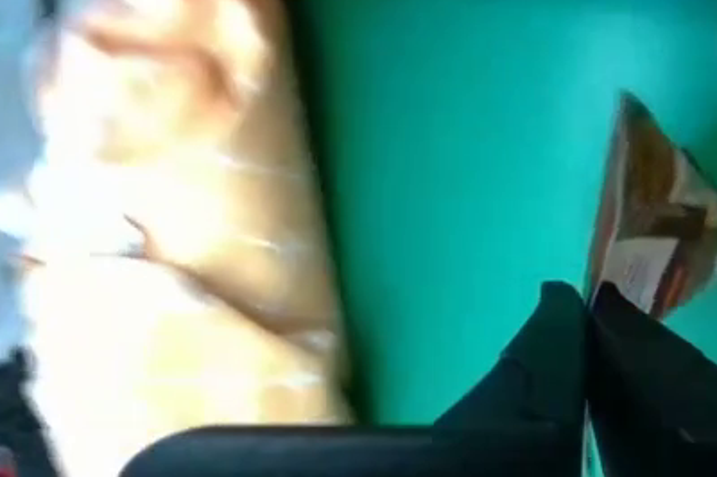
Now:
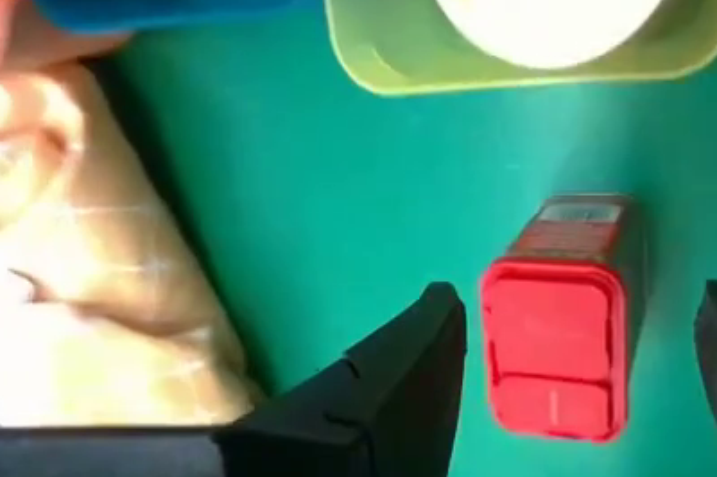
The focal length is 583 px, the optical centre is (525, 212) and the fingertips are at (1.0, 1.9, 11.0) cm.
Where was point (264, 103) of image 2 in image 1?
[492, 84]
